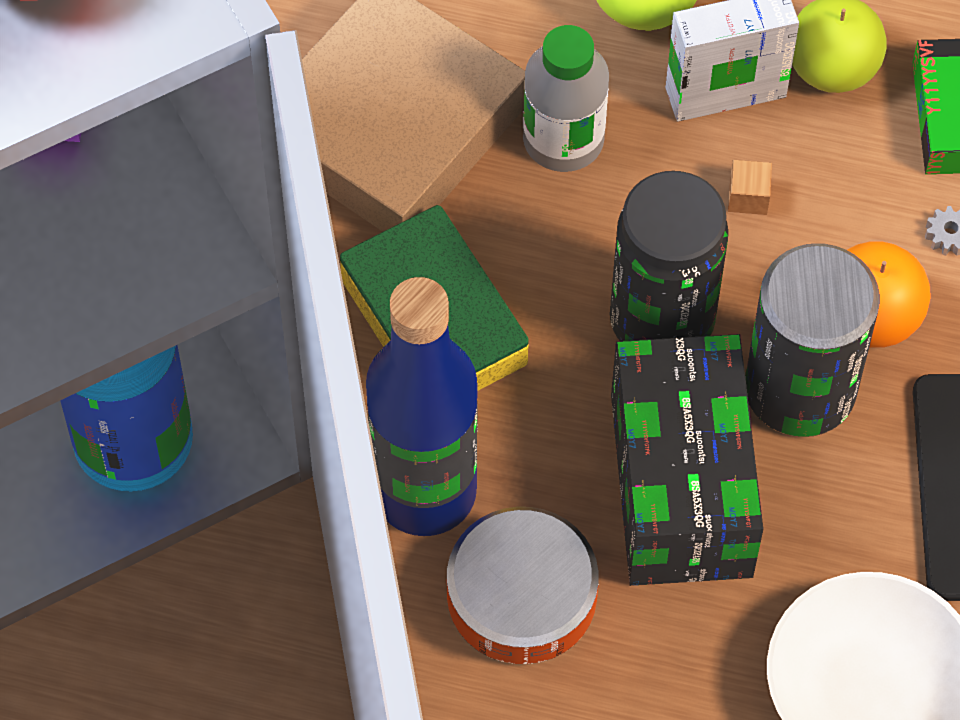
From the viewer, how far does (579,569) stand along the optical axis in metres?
1.750

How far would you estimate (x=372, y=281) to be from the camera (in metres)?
1.835

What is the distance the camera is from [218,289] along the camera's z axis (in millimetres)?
1590

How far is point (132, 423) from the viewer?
1.715m

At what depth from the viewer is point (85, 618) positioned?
177.4cm

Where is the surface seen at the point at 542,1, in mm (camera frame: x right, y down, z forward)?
(39, -224, 1960)

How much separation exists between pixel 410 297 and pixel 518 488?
23.8 cm

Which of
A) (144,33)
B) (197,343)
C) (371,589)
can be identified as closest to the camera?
(371,589)

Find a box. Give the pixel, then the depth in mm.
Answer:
[686,460], 1740 mm

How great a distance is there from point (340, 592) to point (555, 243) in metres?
0.345

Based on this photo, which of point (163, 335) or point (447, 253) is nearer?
point (163, 335)

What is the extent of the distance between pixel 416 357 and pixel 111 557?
10.08 inches

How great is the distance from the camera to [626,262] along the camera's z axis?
176.1 cm

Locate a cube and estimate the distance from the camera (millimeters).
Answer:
(750, 187), 1874 millimeters

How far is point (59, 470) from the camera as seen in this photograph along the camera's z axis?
1798 mm

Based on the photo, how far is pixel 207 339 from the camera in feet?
6.025

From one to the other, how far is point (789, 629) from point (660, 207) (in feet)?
0.807

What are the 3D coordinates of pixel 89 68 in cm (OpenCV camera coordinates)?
(-17.2, -12.8, 137.8)

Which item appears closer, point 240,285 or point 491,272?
point 240,285
